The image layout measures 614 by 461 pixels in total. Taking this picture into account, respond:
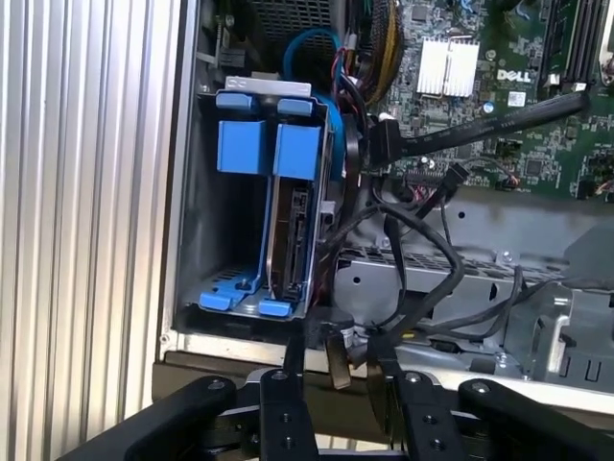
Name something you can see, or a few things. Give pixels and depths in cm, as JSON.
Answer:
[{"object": "disk", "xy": [293, 231], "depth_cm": 20.1}, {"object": "black connector", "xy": [383, 144], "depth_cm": 13.1}]

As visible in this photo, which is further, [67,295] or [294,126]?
[67,295]

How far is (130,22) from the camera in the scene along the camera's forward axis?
1.142 feet

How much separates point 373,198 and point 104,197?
25.5 cm

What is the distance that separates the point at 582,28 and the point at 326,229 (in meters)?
0.24

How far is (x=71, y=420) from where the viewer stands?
0.39m

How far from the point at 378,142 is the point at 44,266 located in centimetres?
37.9

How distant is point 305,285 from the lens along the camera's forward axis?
0.21m

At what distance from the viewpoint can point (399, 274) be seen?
0.25 metres

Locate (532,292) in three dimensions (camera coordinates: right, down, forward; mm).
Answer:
(130, 33, 217)

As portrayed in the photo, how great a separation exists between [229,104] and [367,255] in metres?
0.15

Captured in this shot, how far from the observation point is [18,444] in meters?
0.39

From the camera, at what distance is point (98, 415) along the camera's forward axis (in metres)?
0.38

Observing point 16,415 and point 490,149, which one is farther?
point 16,415

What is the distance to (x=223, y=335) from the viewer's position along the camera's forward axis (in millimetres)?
193

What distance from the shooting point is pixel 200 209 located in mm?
222

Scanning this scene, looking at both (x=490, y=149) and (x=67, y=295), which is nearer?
(x=490, y=149)

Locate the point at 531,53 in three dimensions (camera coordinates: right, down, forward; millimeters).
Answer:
(180, -145, 300)
